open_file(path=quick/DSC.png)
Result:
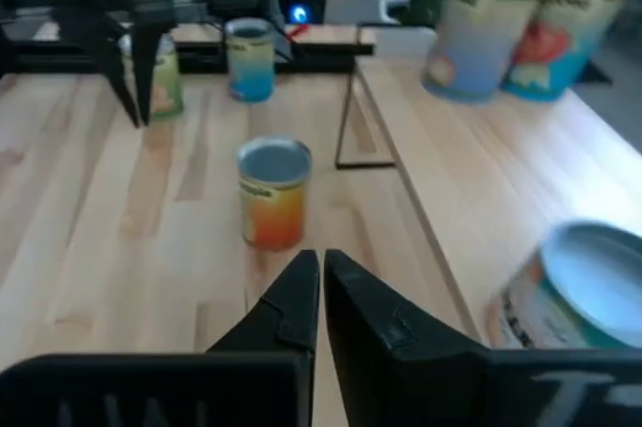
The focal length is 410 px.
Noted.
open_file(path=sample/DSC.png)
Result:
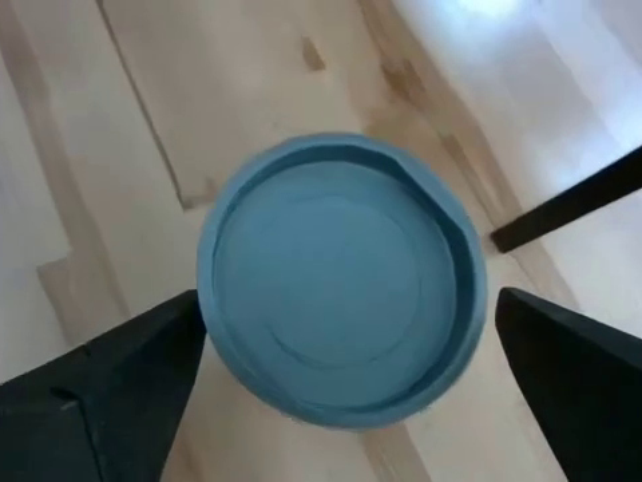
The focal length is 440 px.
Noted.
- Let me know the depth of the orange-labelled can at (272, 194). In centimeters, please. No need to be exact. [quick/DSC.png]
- around 35 centimeters
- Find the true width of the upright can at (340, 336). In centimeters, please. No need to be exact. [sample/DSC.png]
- around 6 centimeters
